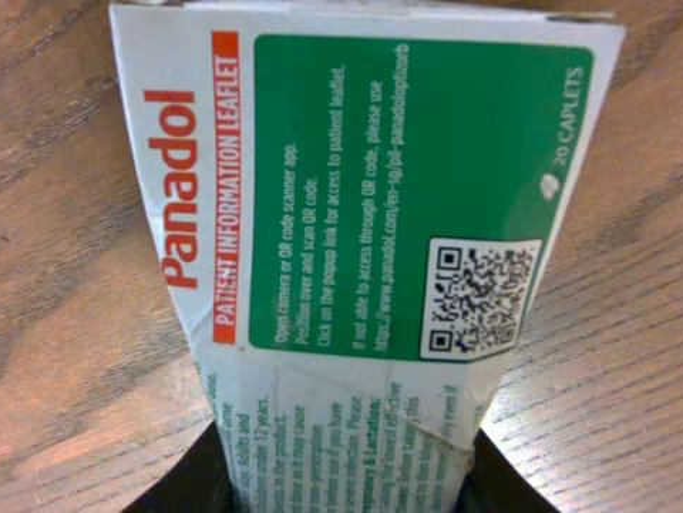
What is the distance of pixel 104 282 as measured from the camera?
97 millimetres

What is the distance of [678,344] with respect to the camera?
9.9 cm

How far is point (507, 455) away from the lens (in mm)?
110

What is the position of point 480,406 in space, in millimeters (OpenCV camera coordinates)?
(20, 21, 66)

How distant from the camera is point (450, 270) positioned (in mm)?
61

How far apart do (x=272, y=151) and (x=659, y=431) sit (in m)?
0.111

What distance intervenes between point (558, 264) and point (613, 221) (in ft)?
0.043

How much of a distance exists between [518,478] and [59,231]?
0.305ft

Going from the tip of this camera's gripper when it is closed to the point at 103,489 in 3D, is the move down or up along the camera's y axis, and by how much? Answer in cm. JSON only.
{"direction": "down", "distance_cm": 2.5}

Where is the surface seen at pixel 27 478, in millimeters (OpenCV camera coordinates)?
(-80, 56, 117)

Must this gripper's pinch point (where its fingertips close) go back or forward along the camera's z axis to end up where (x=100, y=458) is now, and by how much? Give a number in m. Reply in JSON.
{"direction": "forward", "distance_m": 0.020}

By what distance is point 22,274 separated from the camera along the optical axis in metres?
0.097

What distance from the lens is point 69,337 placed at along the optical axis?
0.102 metres

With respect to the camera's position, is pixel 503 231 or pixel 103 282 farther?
pixel 103 282

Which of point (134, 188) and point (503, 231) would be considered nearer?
point (503, 231)

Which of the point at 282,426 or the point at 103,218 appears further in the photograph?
the point at 103,218

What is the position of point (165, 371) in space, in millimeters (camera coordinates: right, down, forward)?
(-40, 26, 104)

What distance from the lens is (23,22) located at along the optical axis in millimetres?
79

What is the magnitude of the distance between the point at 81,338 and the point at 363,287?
7.4 centimetres

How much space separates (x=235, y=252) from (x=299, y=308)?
1.1 cm

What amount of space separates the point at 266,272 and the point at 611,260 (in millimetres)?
71

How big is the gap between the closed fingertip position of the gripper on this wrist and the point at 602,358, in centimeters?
5.8

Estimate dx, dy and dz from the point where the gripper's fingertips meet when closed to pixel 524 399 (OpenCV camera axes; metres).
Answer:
(0.041, -0.002, 0.010)

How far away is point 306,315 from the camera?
0.206 feet

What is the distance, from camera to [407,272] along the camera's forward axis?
0.061 metres
